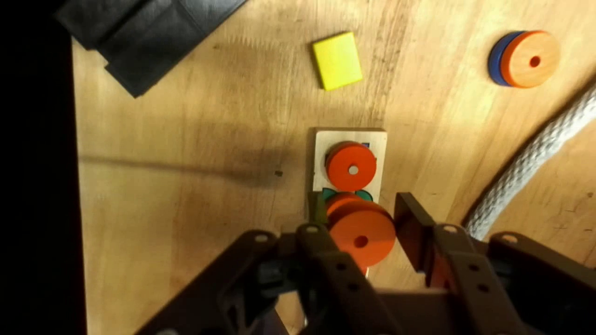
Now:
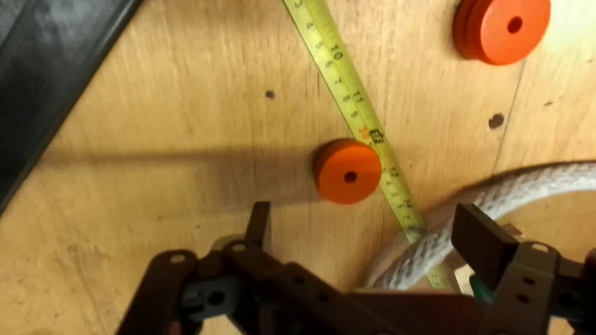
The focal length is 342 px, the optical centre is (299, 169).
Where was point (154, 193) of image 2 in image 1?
out of view
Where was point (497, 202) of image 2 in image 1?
out of view
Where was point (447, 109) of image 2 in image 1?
out of view
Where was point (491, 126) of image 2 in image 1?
out of view
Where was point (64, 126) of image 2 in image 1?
out of view
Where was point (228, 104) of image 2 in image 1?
out of view
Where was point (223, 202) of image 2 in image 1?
out of view
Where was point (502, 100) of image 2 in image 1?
out of view
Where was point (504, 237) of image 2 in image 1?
on the gripper
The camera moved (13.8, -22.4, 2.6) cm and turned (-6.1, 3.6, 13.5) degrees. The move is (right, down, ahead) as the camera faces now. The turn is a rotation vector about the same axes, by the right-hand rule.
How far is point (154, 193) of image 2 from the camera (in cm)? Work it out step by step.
Same point in image 1: out of view, so can't triangulate
Depth by eye: about 17.2 cm
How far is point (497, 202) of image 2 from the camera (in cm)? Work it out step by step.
Same point in image 1: out of view, so can't triangulate
Depth by eye: about 19.9 cm
